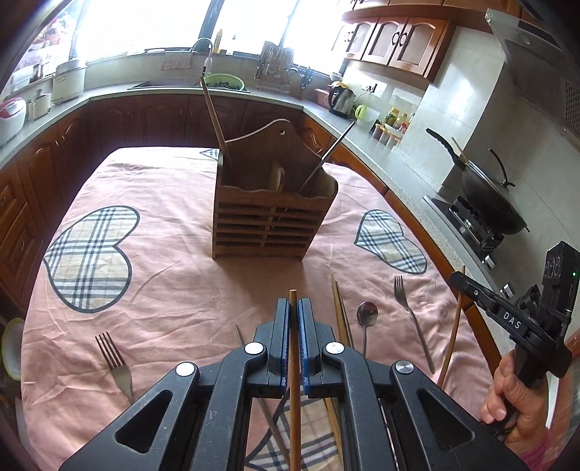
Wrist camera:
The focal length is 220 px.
Q1. distance from camera to the pink heart-patterned tablecloth at [163, 283], in centimetres?
A1. It's about 24.8 cm away.

Q2. Camera-to-fork at [411, 319] range, in centimetres?
A2. Estimated at 33.0 cm.

Q3. How much larger is the depth of the point at [376, 309] than that of the point at [242, 305], in centimetres?
A3. Around 4.2 cm, I think.

Q4. Hey, which is nearer the camera, the spoon at [366, 319] or the point at [135, 355]?
A4. That's the point at [135, 355].

Q5. From the camera, how far is the wooden utensil caddy at [270, 217], in centimetres?
A5. Close to 27.8 cm.

